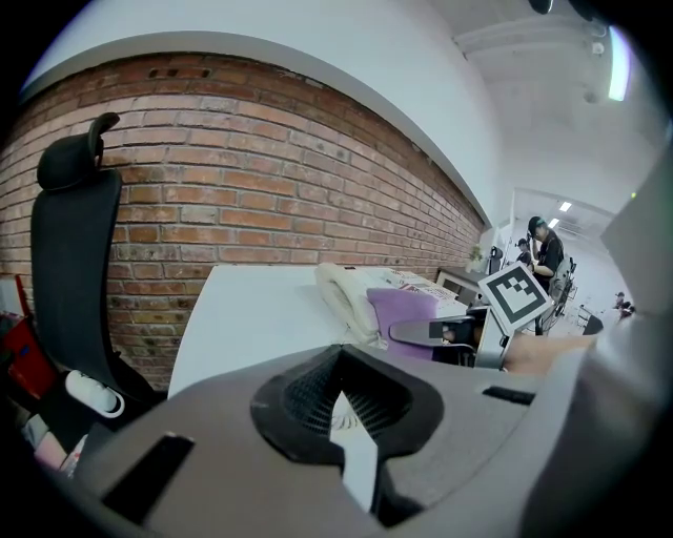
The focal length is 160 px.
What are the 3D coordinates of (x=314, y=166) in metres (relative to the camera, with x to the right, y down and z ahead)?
(-0.082, -0.361, 0.506)

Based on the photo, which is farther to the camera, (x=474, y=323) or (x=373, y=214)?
(x=373, y=214)

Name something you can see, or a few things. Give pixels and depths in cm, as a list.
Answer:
- phone (347,295): 28.8 cm

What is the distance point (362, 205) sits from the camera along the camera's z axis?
0.661 meters

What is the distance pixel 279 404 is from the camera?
0.136 feet

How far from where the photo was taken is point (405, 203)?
79.6 centimetres

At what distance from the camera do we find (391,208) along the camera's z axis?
0.756m

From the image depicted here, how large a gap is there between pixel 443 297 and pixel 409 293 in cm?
33.6

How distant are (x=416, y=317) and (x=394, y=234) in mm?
702

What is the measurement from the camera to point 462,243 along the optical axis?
1.456 metres

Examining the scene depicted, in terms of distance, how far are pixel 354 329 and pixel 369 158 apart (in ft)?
2.225

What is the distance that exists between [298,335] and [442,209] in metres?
1.274

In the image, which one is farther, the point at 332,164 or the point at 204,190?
the point at 332,164

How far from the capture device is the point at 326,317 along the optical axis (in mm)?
317

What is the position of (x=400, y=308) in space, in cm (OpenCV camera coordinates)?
(8.9, 5.8, 21.6)

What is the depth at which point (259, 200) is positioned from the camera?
1.493ft

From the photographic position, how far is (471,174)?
88.2 centimetres

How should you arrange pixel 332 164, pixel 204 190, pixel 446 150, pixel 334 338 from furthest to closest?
pixel 446 150 → pixel 332 164 → pixel 204 190 → pixel 334 338
